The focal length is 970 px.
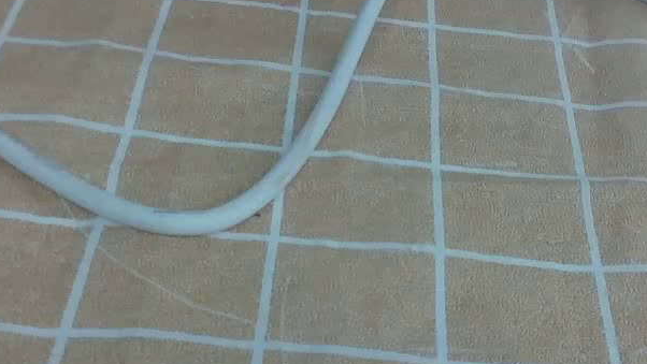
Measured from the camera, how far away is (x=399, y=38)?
1.110ft

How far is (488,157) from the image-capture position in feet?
0.98

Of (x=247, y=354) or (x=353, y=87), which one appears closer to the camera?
(x=247, y=354)

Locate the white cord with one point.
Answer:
[315, 120]

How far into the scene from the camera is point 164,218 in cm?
25.5

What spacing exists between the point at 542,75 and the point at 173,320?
0.17 meters

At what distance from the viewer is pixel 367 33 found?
0.33 m

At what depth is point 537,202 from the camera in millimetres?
287

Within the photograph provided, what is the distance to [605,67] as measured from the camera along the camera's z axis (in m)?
0.35

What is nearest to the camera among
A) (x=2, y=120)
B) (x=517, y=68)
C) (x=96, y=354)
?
(x=96, y=354)

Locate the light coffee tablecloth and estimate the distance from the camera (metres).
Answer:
(357,314), 0.245 metres

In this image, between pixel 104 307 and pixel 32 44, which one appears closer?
pixel 104 307

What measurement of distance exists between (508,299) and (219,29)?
0.13 meters

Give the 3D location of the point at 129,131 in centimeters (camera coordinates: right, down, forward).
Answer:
(-5.4, -1.4, 28.0)

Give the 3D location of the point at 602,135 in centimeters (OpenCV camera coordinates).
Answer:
(9.2, -1.5, 31.6)

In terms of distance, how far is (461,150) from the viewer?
299 mm

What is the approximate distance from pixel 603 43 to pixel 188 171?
172 millimetres

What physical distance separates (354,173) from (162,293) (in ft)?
0.23

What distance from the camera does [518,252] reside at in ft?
0.88
